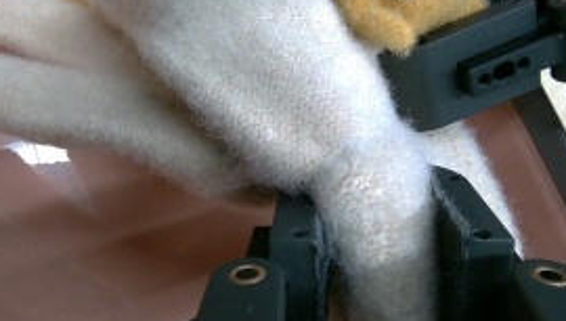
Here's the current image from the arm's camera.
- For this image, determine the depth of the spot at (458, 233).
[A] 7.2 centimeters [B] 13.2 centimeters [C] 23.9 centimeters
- A
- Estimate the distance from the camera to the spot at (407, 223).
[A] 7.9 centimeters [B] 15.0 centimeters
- A
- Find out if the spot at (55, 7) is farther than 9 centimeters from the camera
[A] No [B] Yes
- B
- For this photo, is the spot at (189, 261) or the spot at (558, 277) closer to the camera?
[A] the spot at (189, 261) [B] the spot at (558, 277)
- B
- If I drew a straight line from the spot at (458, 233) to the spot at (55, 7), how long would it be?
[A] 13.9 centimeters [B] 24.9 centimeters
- A
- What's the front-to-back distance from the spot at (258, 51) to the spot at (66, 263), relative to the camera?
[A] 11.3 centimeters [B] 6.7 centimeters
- B
